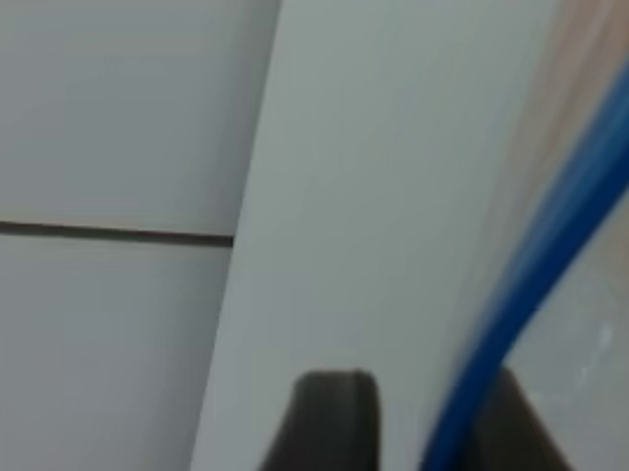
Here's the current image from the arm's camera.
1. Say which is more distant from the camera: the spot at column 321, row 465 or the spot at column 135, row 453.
spot at column 135, row 453
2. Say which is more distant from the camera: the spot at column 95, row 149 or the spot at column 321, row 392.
spot at column 95, row 149
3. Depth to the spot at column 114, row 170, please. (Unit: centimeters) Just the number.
34.4
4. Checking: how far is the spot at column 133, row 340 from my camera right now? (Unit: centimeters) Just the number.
35.6
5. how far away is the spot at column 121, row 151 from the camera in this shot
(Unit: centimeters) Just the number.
34.3
